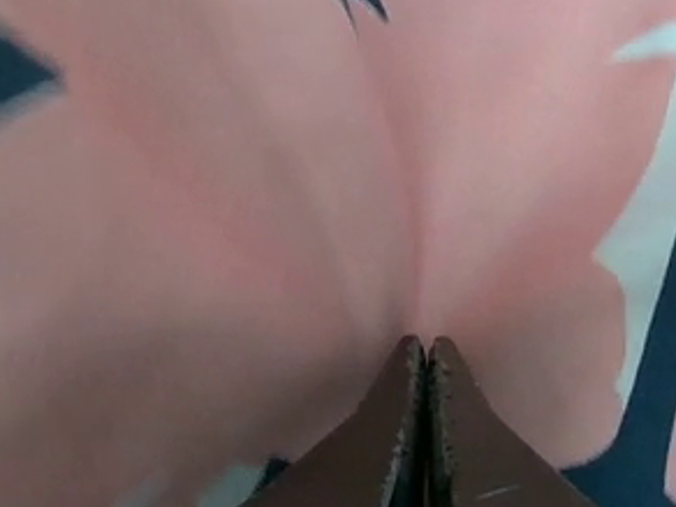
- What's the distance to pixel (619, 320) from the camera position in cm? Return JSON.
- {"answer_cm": 15.5}
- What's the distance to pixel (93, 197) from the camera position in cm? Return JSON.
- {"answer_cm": 15.3}
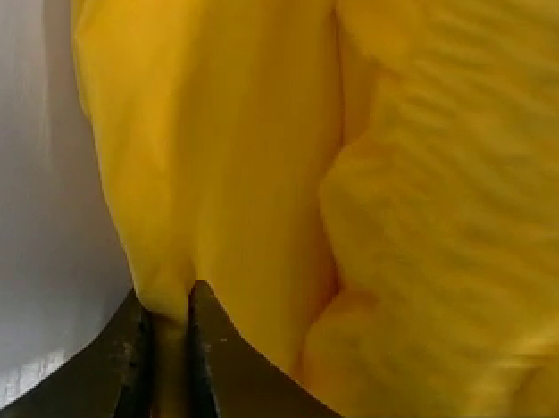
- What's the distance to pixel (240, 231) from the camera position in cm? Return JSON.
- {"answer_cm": 14.7}
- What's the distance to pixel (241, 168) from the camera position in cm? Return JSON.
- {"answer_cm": 14.6}
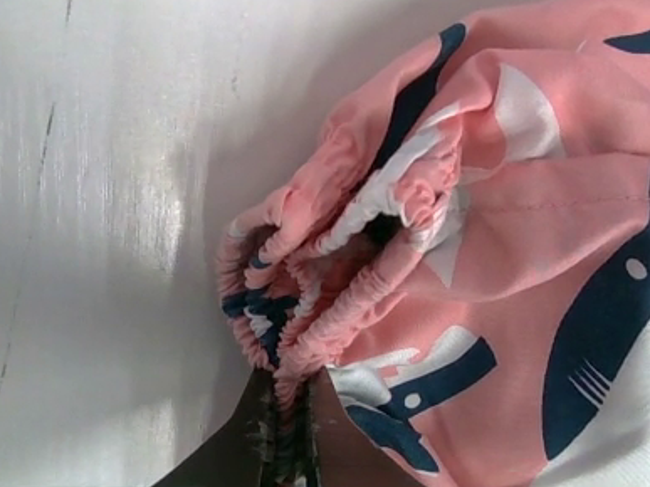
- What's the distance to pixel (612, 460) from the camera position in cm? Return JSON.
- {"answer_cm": 13.4}
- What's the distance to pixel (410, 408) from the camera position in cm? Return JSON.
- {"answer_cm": 14.5}
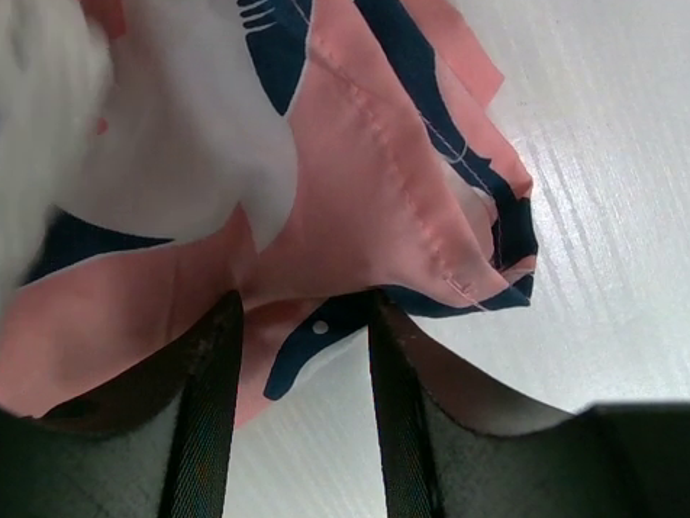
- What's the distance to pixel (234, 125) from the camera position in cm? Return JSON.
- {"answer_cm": 12.3}
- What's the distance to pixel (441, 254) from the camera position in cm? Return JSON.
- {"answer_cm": 13.4}
